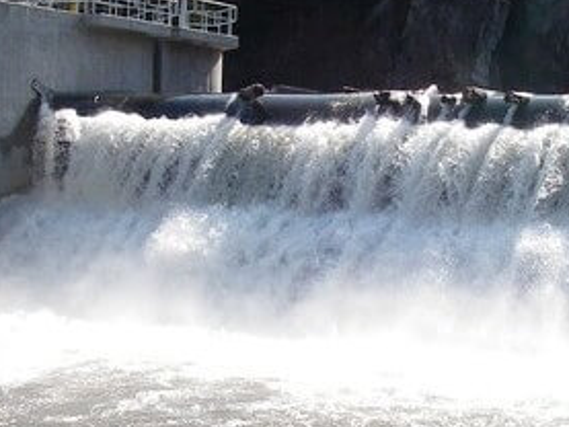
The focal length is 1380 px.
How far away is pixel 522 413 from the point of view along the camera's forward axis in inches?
454

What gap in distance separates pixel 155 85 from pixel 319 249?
9837mm

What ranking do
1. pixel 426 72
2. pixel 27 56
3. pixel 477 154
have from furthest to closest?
1. pixel 426 72
2. pixel 27 56
3. pixel 477 154

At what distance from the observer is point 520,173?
17384 millimetres

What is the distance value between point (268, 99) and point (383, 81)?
85.5 ft

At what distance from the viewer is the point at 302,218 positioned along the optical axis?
1891cm

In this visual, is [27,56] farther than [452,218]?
Yes

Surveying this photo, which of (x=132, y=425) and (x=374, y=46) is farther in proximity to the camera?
(x=374, y=46)

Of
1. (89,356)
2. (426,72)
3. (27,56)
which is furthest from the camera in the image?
(426,72)

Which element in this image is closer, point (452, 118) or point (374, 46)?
point (452, 118)

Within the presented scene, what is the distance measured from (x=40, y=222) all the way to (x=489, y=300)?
28.1ft

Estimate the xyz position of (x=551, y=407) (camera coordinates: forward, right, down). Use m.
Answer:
(11.82, 2.31, 1.68)

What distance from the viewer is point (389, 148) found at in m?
18.9

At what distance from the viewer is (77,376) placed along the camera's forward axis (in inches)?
538

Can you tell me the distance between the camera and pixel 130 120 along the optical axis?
2250cm

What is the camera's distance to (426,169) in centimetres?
1826

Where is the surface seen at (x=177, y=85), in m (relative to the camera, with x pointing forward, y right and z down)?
(27.57, -2.10, -2.54)

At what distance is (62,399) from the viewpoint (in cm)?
1238

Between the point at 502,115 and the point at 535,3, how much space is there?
107 ft

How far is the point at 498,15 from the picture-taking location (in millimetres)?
46258

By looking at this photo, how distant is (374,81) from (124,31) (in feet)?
74.4

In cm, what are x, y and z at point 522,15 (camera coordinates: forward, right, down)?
(5017, 875, -729)

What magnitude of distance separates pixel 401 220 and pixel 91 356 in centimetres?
480
